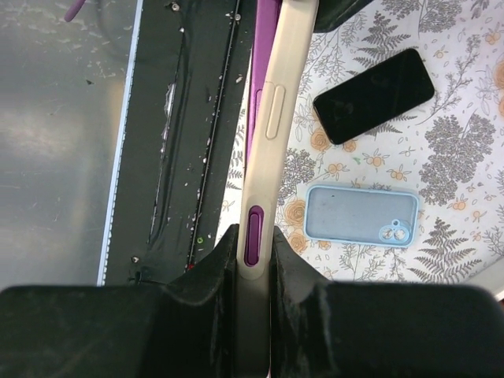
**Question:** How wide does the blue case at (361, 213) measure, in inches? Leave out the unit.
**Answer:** 3.0

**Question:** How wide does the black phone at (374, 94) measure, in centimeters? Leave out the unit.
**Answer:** 7.0

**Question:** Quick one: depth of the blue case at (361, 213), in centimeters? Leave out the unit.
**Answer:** 42.5

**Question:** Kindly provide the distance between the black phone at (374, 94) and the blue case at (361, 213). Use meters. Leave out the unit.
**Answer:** 0.158

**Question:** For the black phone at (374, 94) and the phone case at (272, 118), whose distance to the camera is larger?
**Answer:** black phone

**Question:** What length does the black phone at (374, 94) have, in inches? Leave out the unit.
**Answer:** 5.9

